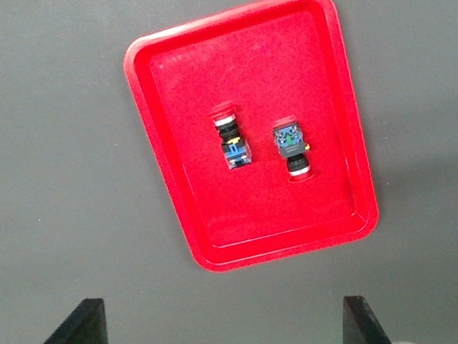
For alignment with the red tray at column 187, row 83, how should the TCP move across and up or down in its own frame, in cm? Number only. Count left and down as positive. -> (+7, -14)
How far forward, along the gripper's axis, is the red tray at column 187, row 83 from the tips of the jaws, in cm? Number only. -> 38
